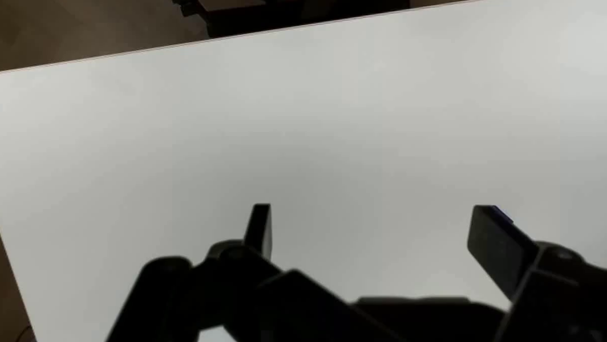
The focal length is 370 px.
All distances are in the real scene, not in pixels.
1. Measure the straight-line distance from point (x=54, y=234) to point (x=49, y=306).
0.095 metres
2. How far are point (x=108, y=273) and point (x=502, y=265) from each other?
0.461 metres
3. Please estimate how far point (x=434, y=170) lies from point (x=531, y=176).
0.132 metres
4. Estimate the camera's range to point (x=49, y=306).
0.461 metres
